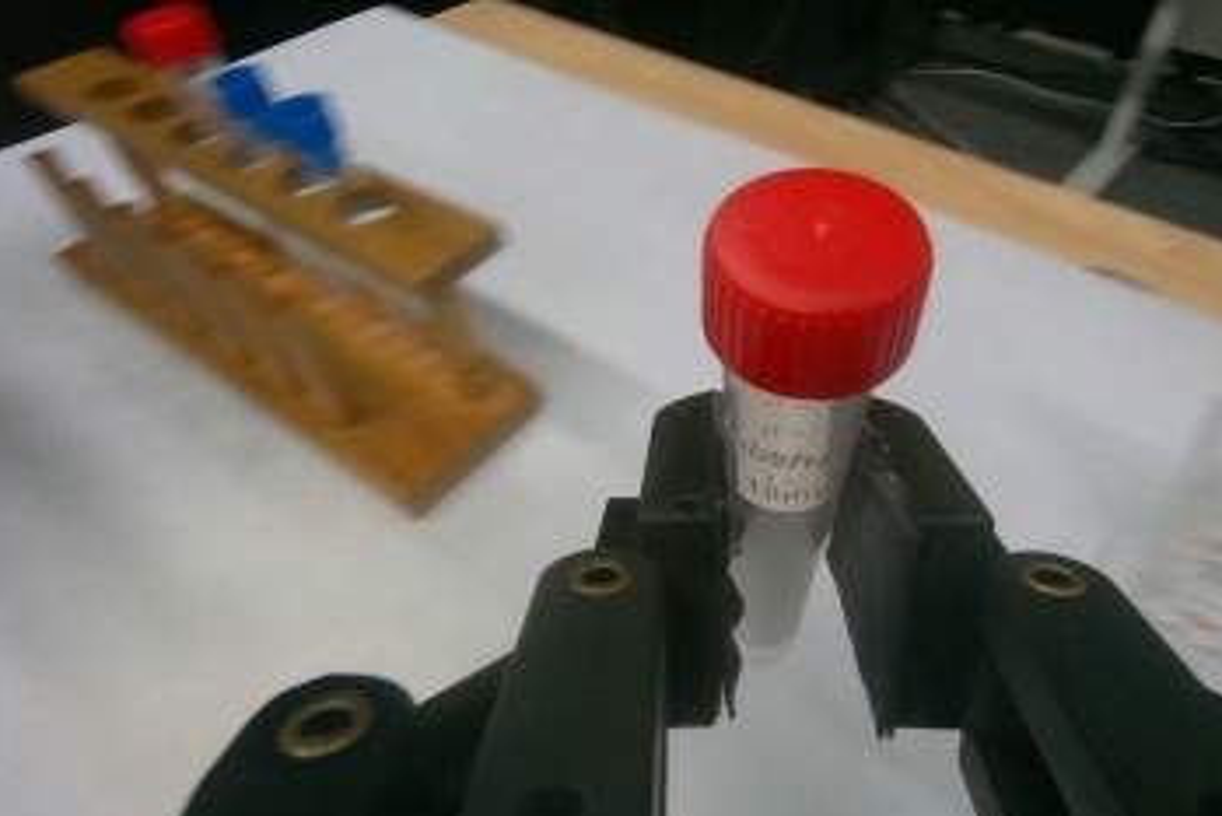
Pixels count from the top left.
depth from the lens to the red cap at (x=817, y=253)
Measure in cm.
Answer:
It's about 6.6 centimeters away.
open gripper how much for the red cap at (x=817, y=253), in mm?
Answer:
19 millimeters or so.
